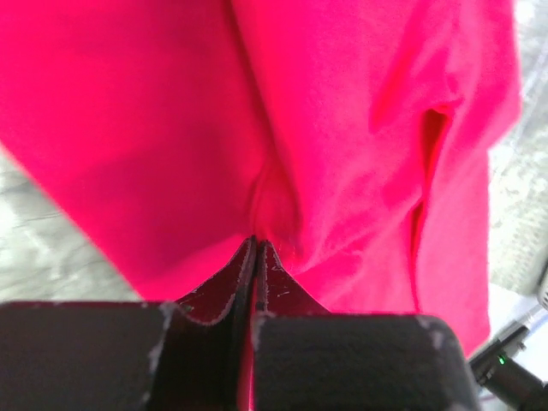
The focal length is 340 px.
Checking: how far is pixel (496, 189) from my camera right now in m?
0.307
I'd like the distance from the camera to pixel (524, 304). (in m)
0.525
How far away from the viewer does pixel (320, 203) sit in m?
0.144
What is the depth value of pixel (286, 162) in m?
0.140
Where along the depth axis is pixel (456, 37), counting from the camera in m?
0.177
Give the depth of pixel (122, 51) relative to the camera. (in m)
0.112
Along the viewing direction, how far away is pixel (438, 44) in m?
0.169
